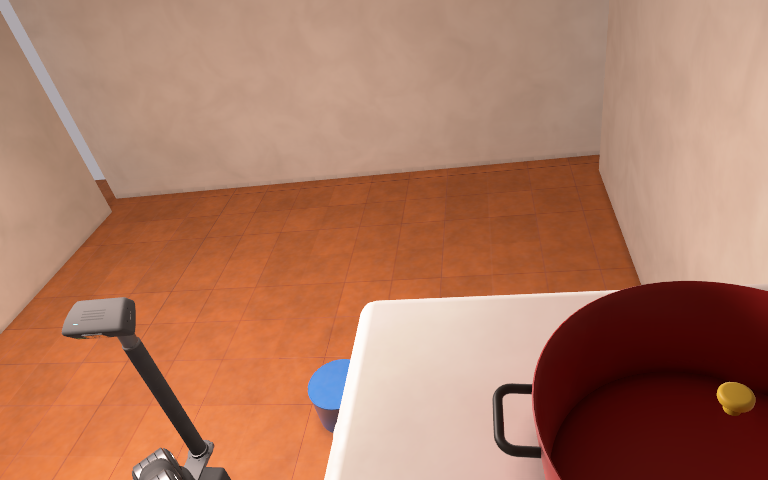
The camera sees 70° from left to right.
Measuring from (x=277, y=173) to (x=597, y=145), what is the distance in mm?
2848

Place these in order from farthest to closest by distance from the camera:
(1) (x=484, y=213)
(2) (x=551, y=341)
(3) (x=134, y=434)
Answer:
(1) (x=484, y=213)
(3) (x=134, y=434)
(2) (x=551, y=341)

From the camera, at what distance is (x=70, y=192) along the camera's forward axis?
486.0 cm

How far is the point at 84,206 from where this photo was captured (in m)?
5.015

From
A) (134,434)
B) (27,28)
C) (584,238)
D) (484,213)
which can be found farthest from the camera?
(27,28)

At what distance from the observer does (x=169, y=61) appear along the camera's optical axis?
4622 mm

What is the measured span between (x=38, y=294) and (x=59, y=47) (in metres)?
2.086

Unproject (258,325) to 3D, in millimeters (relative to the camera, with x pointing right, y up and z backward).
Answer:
(-838, -571, -3671)

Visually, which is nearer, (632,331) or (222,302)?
(632,331)

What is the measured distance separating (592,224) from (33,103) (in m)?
4.526

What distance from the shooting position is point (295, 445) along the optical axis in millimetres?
2872

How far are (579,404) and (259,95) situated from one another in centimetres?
448.4

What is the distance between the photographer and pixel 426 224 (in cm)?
427.1

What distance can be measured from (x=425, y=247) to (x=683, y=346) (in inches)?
133.16

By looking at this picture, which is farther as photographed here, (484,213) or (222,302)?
(484,213)

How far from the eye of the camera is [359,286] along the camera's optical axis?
3813 mm

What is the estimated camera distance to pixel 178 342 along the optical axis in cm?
367.4

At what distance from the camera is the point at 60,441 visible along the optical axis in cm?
316.8

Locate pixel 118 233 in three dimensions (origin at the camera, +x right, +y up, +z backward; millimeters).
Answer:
(-2415, 59, -5003)

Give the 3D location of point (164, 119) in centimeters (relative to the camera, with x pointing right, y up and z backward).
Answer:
(-198.1, 108.8, -496.5)

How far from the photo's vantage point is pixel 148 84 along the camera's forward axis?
15.665ft

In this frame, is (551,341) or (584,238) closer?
(551,341)

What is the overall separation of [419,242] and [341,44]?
1.698 meters
